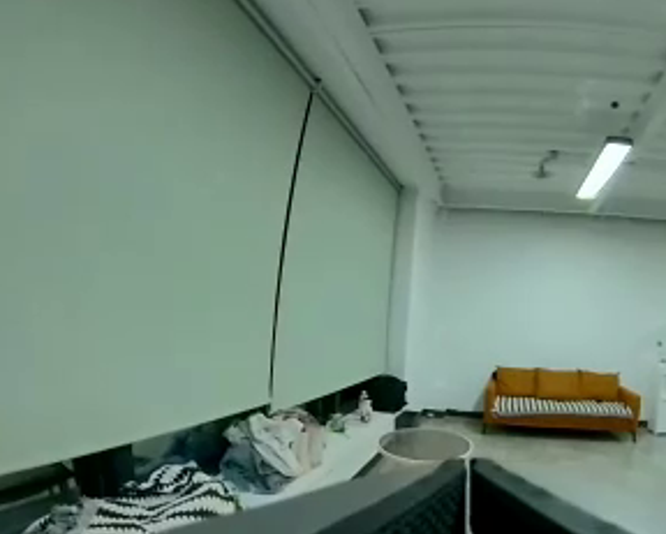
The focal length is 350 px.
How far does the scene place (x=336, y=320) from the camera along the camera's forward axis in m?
2.55

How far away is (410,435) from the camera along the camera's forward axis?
7.559 feet

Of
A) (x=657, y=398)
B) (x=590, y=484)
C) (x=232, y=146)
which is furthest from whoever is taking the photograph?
(x=657, y=398)

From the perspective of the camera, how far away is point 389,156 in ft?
10.03

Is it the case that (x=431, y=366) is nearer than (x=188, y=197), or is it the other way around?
(x=188, y=197)

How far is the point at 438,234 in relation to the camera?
14.671 ft

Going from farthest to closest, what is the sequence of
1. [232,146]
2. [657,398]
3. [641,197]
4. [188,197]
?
[641,197], [657,398], [232,146], [188,197]

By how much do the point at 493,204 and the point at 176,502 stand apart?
4.33 meters

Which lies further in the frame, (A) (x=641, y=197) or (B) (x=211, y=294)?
(A) (x=641, y=197)

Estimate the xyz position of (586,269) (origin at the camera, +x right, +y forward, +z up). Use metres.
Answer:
(3.112, 3.577, 0.014)

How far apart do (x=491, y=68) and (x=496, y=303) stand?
289.1 cm

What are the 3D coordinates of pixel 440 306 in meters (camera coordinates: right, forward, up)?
(1.338, 4.291, -0.501)

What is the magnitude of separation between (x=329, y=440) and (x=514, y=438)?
7.179 ft

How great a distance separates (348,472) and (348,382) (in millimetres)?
695

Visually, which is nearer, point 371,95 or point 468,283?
point 371,95

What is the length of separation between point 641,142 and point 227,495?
331.4cm

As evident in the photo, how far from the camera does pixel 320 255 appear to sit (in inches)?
92.56

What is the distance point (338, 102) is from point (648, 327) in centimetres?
430.8

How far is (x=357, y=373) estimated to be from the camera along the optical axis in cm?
287.5

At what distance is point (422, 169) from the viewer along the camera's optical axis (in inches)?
136.45

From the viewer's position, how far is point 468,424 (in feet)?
12.09

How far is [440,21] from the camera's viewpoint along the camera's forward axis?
1779mm

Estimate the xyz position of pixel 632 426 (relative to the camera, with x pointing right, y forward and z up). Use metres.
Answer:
(3.058, 2.544, -1.759)
